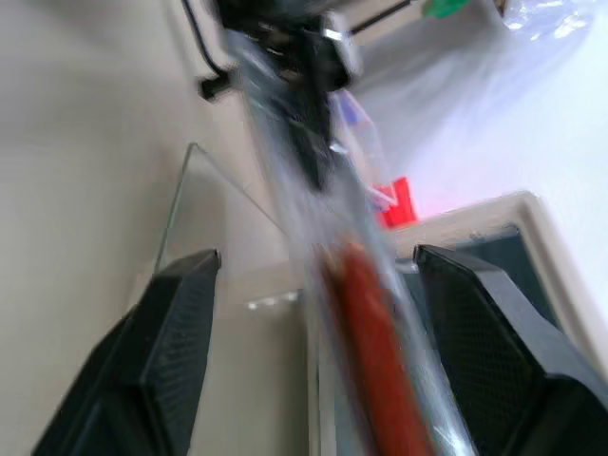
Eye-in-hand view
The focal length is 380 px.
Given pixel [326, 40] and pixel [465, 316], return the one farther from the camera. pixel [326, 40]
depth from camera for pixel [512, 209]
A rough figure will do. ~0.25 m
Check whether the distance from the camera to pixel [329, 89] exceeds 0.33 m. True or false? false
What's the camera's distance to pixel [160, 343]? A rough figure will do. ~0.06 m
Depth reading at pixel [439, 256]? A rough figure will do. ~0.09 m
